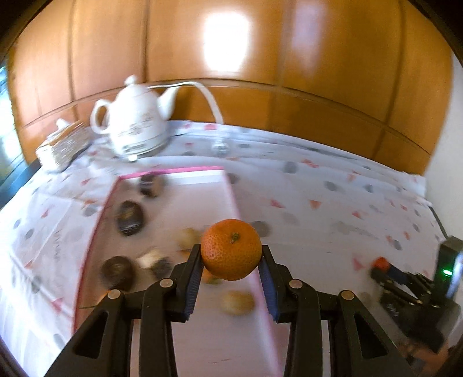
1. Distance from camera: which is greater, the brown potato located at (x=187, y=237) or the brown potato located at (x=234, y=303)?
the brown potato located at (x=187, y=237)
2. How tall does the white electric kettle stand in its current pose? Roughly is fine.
~151 millimeters
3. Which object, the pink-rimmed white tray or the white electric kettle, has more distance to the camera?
the white electric kettle
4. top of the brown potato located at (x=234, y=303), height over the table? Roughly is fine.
~26 millimeters
